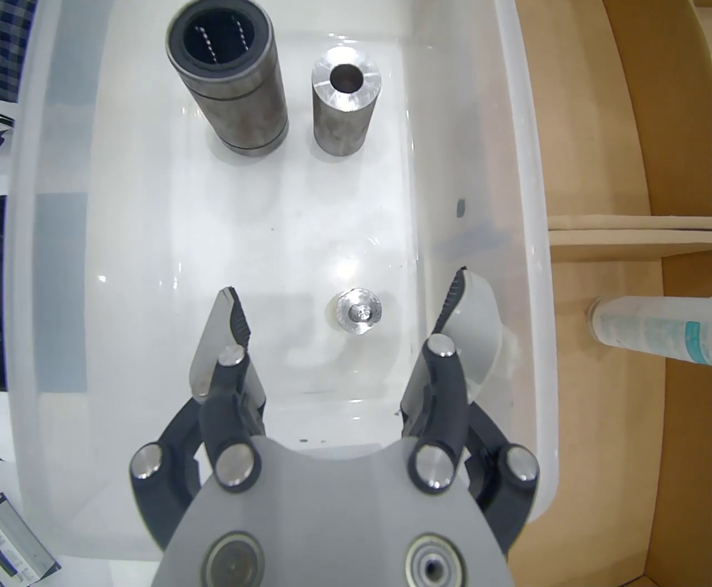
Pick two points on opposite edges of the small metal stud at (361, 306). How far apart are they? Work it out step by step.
Actual size ~ 2.5 cm
Endpoints: (338, 322), (377, 297)
Size in pixels = sqrt((377 - 338)**2 + (322 - 297)**2) = 46 px
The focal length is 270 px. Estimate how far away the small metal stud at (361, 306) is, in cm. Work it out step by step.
Distance from the camera = focal length * actual size / size in pixels = 270 * 2.5 / 46 = 14.7 cm
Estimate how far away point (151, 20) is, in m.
0.179
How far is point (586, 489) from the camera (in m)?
0.203
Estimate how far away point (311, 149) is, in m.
0.191
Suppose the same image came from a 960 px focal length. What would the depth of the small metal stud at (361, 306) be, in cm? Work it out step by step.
Distance from the camera = focal length * actual size / size in pixels = 960 * 2.5 / 46 = 52.2 cm
